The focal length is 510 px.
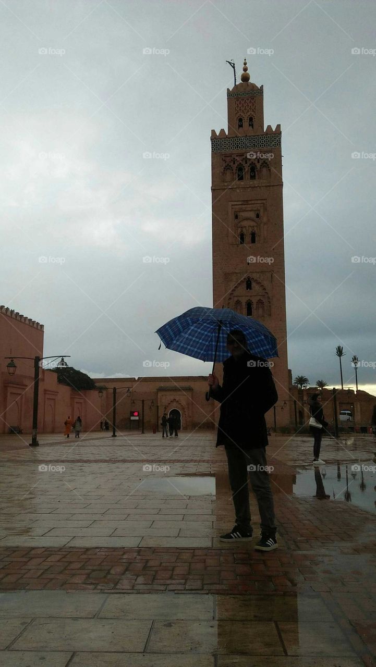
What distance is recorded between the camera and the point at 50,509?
234 inches

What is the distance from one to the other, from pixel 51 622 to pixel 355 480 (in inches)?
282

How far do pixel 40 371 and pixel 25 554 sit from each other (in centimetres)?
3364

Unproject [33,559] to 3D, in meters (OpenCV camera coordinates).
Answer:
(-1.16, 1.70, 3.83)

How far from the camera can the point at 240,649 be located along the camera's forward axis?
2.39m

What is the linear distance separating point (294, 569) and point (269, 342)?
2492mm

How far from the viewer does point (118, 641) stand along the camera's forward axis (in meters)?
2.46

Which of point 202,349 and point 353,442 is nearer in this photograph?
point 202,349

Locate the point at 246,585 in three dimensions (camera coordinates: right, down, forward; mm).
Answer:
(380, 1631, 3291)

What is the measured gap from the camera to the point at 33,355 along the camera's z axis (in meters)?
37.8

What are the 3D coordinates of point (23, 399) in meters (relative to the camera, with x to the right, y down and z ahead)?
(-10.76, 4.32, 33.38)

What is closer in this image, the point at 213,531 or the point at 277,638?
the point at 277,638

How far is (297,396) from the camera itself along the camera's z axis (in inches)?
1982

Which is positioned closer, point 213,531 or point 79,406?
point 213,531

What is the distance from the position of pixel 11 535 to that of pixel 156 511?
181 cm

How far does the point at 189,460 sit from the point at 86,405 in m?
34.7

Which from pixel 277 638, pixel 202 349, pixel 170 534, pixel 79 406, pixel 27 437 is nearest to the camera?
pixel 277 638

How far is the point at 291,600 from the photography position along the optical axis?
9.98ft

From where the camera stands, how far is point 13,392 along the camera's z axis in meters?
31.9

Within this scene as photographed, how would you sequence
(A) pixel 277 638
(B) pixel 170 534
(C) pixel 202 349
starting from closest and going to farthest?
1. (A) pixel 277 638
2. (B) pixel 170 534
3. (C) pixel 202 349

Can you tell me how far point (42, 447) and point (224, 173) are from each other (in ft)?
116

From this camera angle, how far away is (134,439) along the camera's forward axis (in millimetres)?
29641

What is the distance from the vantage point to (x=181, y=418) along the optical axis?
183 feet
